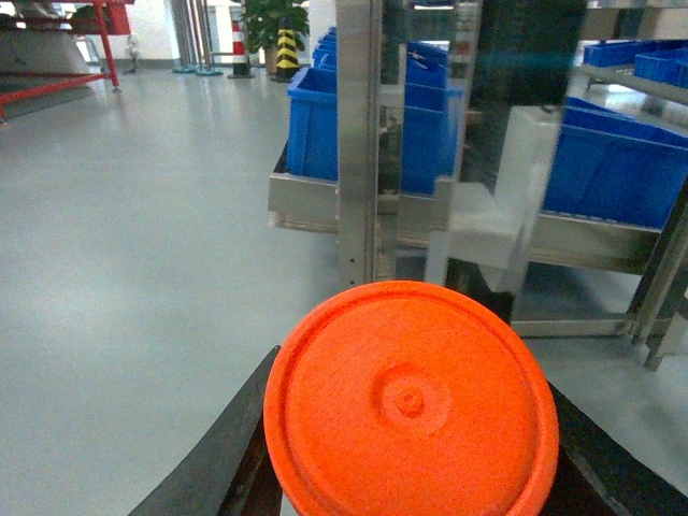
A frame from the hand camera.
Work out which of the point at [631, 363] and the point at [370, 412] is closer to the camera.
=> The point at [370, 412].
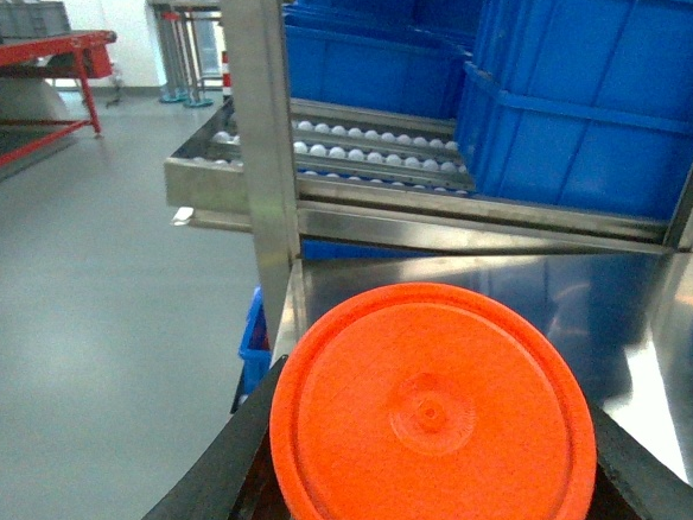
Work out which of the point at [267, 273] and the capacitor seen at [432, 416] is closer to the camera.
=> The capacitor seen at [432, 416].
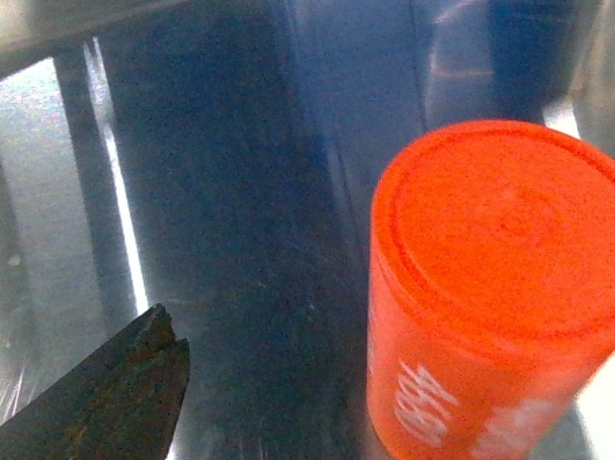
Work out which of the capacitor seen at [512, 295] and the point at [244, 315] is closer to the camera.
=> The capacitor seen at [512, 295].
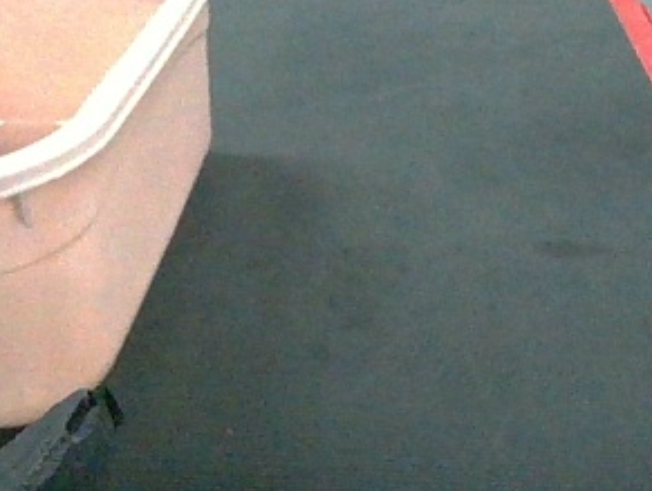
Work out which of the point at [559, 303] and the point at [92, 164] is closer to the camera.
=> The point at [92, 164].
